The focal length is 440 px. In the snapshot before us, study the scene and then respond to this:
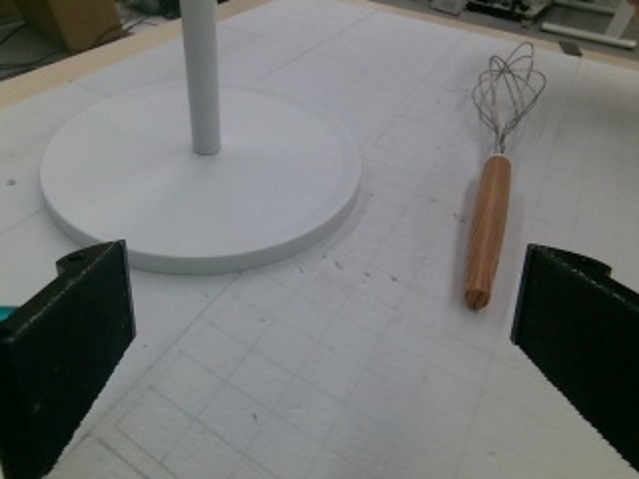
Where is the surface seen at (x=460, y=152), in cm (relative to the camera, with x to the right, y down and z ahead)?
(10.7, -6.7, 34.4)

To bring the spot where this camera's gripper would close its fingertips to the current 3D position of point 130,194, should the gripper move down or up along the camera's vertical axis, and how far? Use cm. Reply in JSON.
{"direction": "up", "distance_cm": 3.4}

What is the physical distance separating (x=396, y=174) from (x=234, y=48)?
0.843ft

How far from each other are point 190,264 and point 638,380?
188 mm

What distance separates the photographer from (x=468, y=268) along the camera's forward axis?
0.24 metres

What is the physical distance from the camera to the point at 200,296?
213 mm

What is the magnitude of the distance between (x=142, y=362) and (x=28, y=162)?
185 mm

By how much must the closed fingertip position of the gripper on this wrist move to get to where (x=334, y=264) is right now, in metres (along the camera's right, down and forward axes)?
(0.009, 0.006, 0.127)

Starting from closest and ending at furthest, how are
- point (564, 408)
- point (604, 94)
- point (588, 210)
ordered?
1. point (564, 408)
2. point (588, 210)
3. point (604, 94)

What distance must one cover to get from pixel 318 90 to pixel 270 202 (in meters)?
0.18

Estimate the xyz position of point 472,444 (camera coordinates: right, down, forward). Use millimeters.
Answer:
(60, 82, 178)

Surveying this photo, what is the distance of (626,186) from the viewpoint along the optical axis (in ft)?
1.10

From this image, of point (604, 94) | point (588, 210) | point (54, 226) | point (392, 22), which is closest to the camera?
point (54, 226)

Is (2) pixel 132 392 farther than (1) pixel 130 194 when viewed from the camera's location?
No

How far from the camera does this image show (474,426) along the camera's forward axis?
184mm

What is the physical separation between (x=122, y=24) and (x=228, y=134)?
2024 mm

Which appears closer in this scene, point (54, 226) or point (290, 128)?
point (54, 226)

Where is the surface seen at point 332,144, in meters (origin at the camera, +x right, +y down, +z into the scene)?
(0.008, -0.068, 0.312)

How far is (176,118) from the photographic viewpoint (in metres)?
0.32

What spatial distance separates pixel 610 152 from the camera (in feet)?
1.21

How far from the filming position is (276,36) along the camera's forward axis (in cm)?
48.8

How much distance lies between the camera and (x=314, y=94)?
1.284 feet

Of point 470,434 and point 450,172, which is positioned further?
point 450,172

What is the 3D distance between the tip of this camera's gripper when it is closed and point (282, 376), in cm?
9.2

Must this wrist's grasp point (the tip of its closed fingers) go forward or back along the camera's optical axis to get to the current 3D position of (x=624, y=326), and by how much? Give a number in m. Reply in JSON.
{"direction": "back", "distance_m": 0.043}

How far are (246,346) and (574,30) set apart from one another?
302.3cm

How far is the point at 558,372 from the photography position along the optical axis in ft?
0.28
